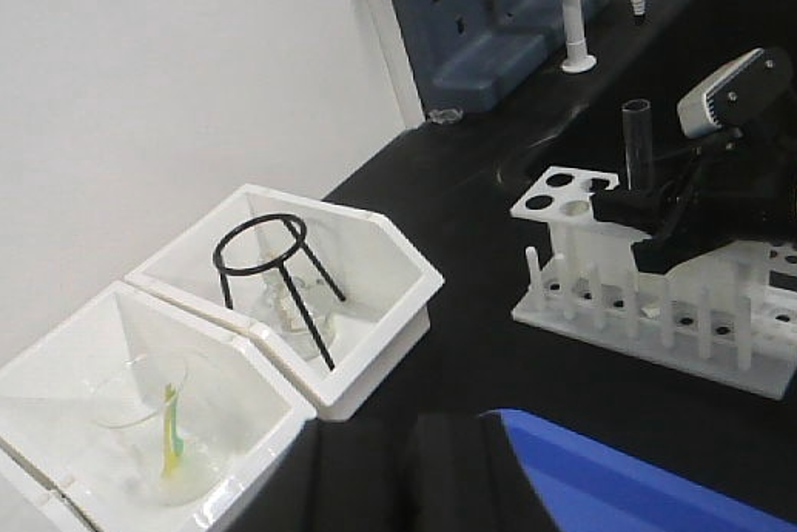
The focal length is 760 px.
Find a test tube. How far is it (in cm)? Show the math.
Location: (638, 138)
Edges: (636, 99), (639, 190)
Size in pixels = sqrt((639 - 636)^2 + (190 - 99)^2) = 91 px
True size ≈ 6.3 cm
Depth = focal length * true size / size in pixels = 760 * 6.3 / 91 = 52.6 cm
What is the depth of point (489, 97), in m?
0.93
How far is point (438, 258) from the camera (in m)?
0.76
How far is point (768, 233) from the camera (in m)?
0.44
